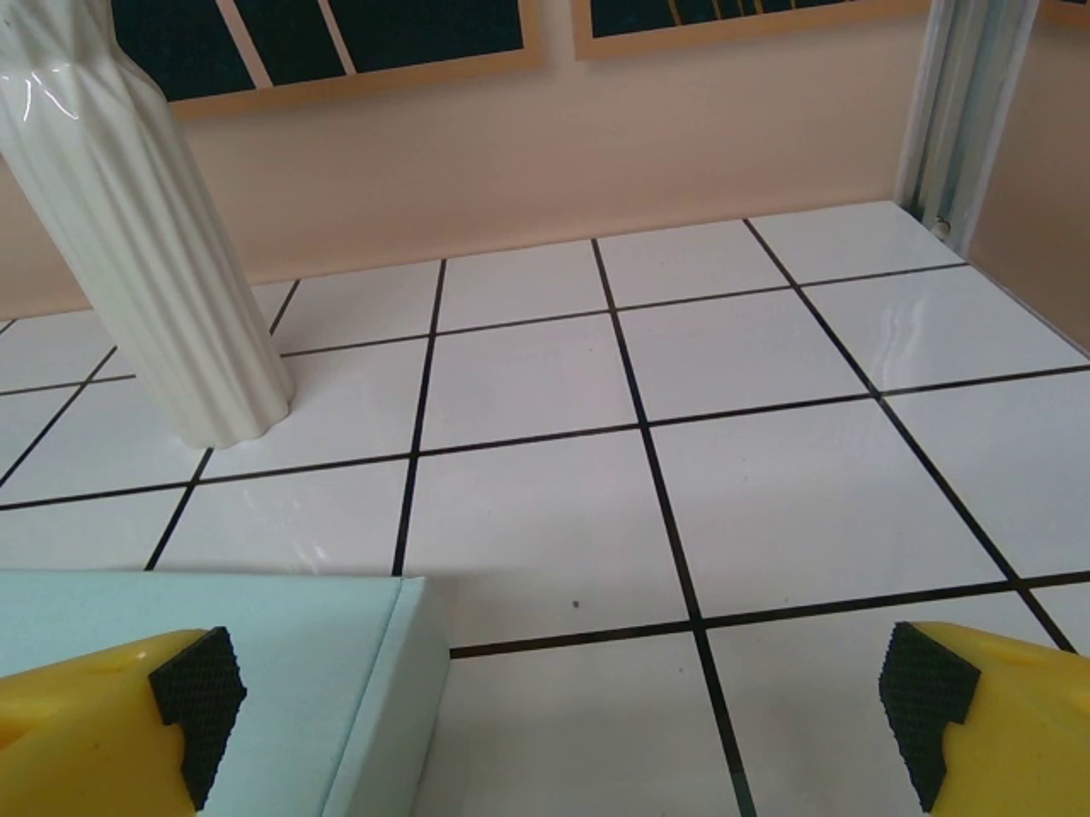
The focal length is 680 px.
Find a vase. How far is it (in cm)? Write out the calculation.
Position in the image: (96, 152)
Edges: (62, 252), (202, 182)
Size in the image = √((202 − 62)² + (252 − 182)²) = 157 px
Physical size ≈ 5.7 cm
Distance from the camera = focal length × physical size / size in the image = 680 × 5.7 / 157 = 24.7 cm
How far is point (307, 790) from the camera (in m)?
0.141
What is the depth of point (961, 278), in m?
0.351
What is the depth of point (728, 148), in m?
0.451
